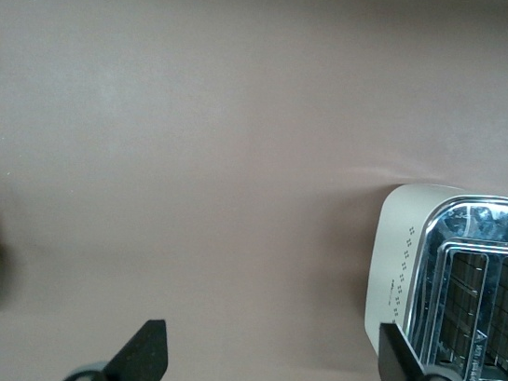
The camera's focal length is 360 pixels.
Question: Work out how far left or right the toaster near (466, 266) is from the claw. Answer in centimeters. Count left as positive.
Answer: -19.3

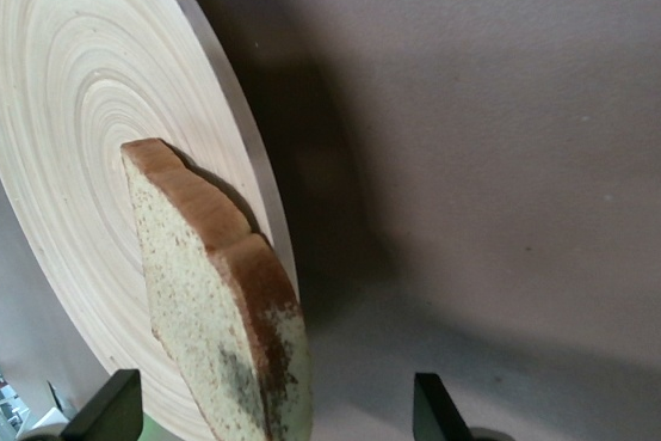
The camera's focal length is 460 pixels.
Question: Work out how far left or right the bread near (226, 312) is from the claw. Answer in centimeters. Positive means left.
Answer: 1.6

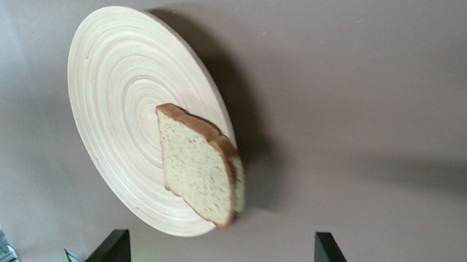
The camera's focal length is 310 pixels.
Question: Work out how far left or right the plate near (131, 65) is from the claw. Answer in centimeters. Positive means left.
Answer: 12.6

